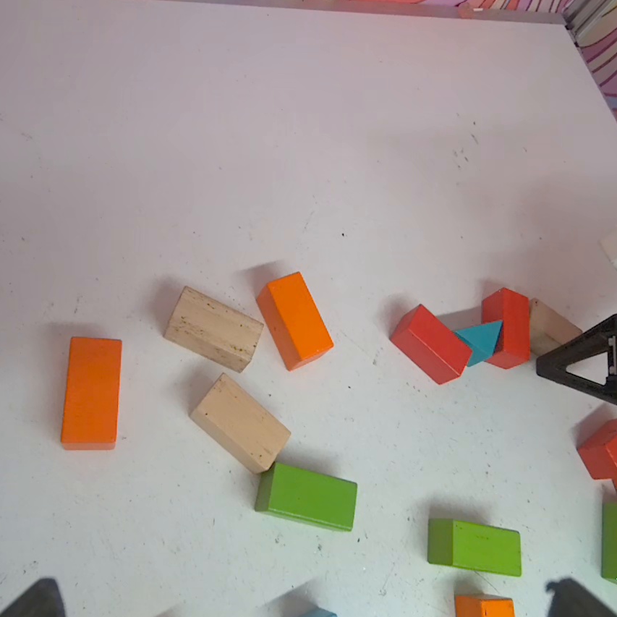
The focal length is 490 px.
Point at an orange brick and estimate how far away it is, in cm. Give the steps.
Position in the image: (303, 340)
Endpoints: (274, 280), (312, 360)
Apparent span = sqrt((312 - 274)**2 + (360 - 280)**2) = 89 px
Actual span ~ 6.2 cm
Depth = focal length * actual span / apparent span = 490 * 6.2 / 89 = 34.1 cm
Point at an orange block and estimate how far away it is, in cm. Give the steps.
Position in the image: (95, 354)
Endpoints: (88, 449), (97, 339)
Apparent span = sqrt((97 - 88)**2 + (449 - 339)**2) = 110 px
Actual span ~ 6.1 cm
Depth = focal length * actual span / apparent span = 490 * 6.1 / 110 = 27.2 cm
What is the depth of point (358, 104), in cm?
48.6
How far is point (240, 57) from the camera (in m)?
0.45
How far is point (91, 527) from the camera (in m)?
0.29
